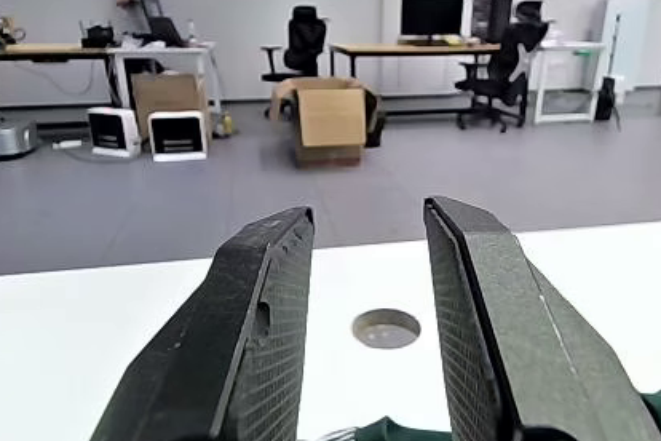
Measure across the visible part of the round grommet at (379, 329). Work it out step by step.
Real span ≈ 5.7 cm
Opposite edges: (350, 329), (420, 329)
Span in pixels = 420 - 350 = 70 px
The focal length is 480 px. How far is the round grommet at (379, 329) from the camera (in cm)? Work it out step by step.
Distance from the camera = focal length · real span / span in pixels = 480 · 5.7 / 70 = 39.1 cm
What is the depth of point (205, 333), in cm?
6.1
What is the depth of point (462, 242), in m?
0.073
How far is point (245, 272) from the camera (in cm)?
7.0
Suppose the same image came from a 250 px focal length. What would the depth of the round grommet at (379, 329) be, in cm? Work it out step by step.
Distance from the camera = focal length · real span / span in pixels = 250 · 5.7 / 70 = 20.4 cm
